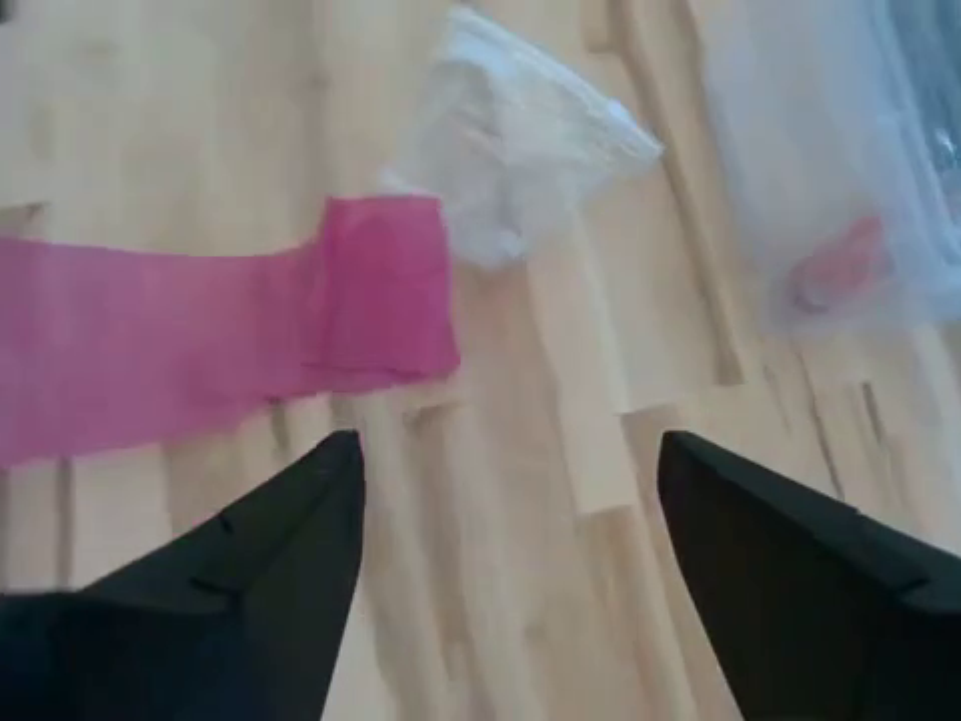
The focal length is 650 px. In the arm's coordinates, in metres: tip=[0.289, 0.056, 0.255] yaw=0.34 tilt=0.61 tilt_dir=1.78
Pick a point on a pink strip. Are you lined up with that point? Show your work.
Pink strip: pixel (17, 351)
Where the gripper would land if lowered straight down: (433, 504)
Offset right in the image ≈ -0.232 m
Offset up in the image ≈ 0.079 m
Image right, in the arm's axes = (cos(yaw), sin(yaw)) = (cos(0.34), sin(0.34)) = (0.943, 0.333)
Image up, in the arm's axes = (-sin(yaw), cos(yaw)) = (-0.333, 0.943)
Move = offset right · image right + offset up · image up = -0.232 · (0.943, 0.333) + 0.079 · (-0.333, 0.943) = (-0.245, -0.003) m
New position = tip + move = (0.289, 0.056) + (-0.245, -0.003) = (0.044, 0.053) m
Distance to move = √((-0.245)² + (-0.003)²) = 0.245 m
Lined up (within 0.02 m)? 0.245 ≥ 0.02, so no
